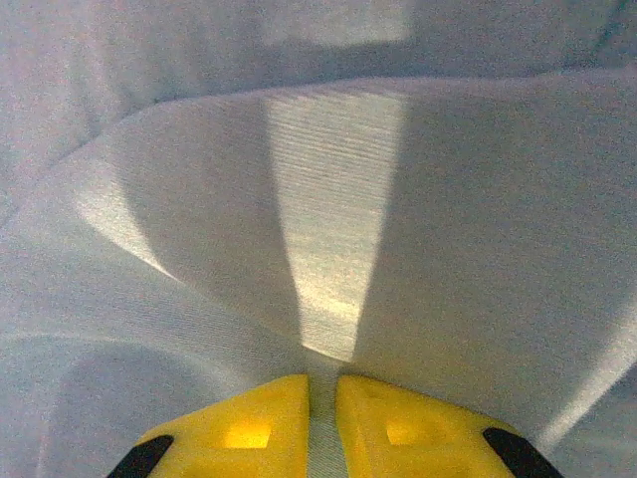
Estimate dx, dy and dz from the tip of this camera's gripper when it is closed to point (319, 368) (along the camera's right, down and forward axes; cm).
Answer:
(-0.2, -0.3, 0.8)

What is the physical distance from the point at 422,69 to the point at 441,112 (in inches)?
0.41

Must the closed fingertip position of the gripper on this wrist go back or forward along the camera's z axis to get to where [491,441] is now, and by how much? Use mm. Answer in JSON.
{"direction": "back", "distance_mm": 33}

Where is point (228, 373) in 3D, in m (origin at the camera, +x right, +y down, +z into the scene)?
(-0.026, 0.037, 0.107)

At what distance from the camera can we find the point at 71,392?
126mm

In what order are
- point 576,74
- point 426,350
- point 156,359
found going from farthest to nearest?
point 156,359 → point 426,350 → point 576,74

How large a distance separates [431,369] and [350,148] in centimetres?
5.4

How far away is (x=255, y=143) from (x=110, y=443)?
0.345 ft

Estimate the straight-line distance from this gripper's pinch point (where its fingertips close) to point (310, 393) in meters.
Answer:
0.006

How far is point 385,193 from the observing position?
0.278 ft

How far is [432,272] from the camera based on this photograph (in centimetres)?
8.7

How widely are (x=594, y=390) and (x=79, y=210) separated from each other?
0.132 meters

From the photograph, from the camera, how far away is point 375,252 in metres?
0.089

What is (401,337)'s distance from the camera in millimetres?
92

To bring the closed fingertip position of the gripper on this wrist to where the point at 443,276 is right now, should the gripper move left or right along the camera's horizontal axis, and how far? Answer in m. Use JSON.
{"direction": "right", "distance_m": 0.025}

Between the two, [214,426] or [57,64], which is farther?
[57,64]

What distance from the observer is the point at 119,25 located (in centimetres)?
8.6

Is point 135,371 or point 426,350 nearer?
point 426,350

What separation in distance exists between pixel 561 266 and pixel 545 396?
28 mm

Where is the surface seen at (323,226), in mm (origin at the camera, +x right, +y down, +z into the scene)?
(1, -3, 89)

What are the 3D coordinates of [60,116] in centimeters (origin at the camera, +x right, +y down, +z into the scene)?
(-6.7, -3.2, 9.8)

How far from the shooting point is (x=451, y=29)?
0.217 feet

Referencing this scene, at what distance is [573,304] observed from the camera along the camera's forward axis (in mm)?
81

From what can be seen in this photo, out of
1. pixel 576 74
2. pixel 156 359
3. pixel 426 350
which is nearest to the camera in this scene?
pixel 576 74

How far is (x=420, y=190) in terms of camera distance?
0.083 metres

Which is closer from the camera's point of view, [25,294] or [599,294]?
[599,294]
